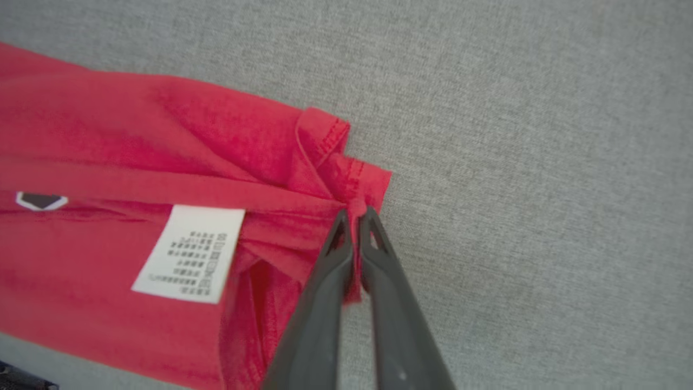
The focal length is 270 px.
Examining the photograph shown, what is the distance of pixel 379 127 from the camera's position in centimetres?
11.9

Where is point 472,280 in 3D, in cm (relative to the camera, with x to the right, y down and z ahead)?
(5.8, 4.0, 12.2)

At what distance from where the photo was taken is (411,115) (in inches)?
4.68

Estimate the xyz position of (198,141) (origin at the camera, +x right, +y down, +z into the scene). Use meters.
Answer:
(-0.059, -0.021, 0.107)

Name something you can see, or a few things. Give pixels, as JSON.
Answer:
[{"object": "white care label", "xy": [189, 253]}]

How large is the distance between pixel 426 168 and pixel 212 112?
92 millimetres

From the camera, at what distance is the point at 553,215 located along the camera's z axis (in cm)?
12.2

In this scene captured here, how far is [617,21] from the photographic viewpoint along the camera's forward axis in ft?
0.400

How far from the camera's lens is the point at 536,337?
0.407ft

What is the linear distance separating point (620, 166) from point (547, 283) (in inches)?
2.59

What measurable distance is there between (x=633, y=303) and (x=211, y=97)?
21.4cm

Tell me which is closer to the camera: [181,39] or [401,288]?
[401,288]

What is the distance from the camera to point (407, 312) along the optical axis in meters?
0.063

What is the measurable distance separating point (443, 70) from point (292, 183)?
83 mm

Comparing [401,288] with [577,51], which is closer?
[401,288]

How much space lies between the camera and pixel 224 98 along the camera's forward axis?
0.340 ft

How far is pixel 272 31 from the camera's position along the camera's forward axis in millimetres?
118
